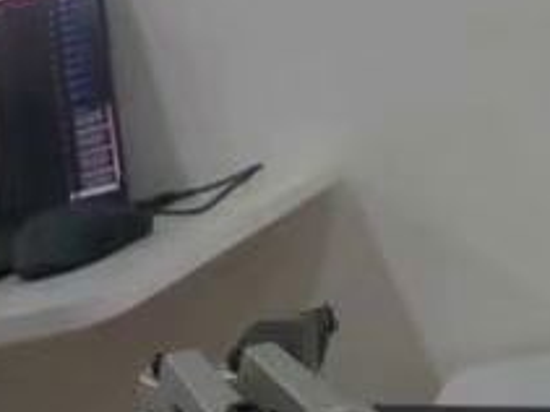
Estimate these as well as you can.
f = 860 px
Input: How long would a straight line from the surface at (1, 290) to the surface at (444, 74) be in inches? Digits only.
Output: 14.7
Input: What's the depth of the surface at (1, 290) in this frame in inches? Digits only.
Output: 24.3
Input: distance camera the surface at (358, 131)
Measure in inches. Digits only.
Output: 30.6
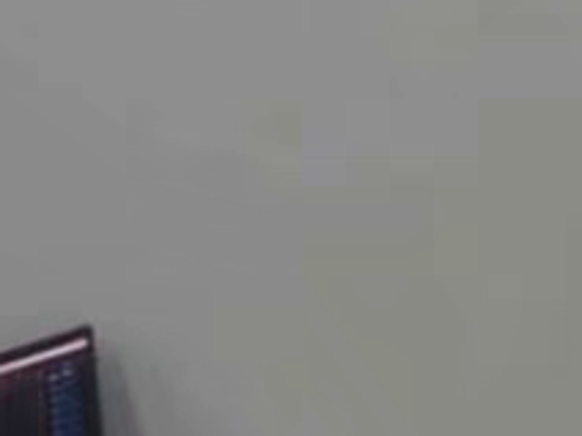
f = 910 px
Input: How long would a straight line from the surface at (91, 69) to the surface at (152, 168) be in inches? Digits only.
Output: 4.3
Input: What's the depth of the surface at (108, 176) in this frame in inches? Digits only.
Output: 34.3
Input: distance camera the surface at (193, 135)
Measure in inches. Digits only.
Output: 32.9
